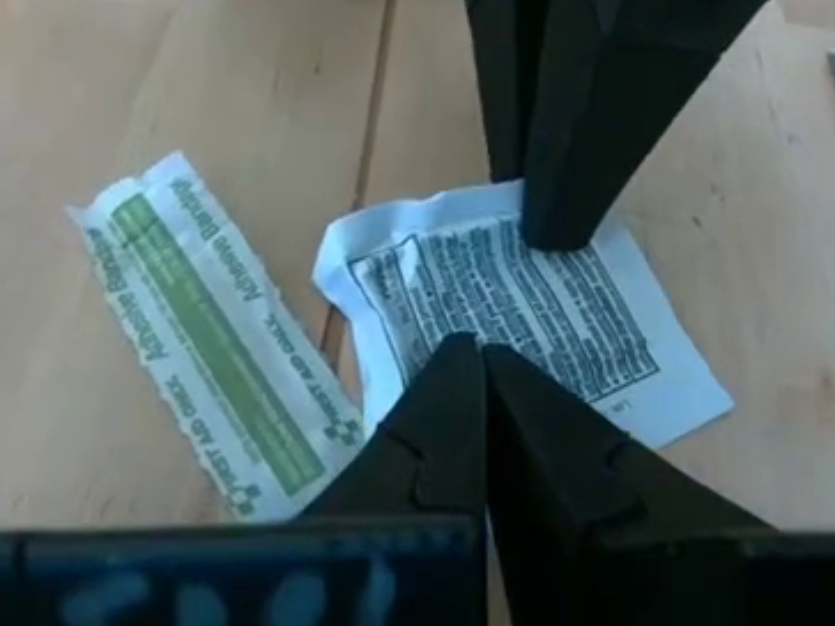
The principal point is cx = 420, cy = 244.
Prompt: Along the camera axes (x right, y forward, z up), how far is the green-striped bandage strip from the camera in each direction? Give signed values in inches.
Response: [-1.2, 4.3, -0.7]

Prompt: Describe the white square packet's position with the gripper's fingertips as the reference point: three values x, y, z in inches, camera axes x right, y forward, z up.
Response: [0.3, 0.3, 0.4]

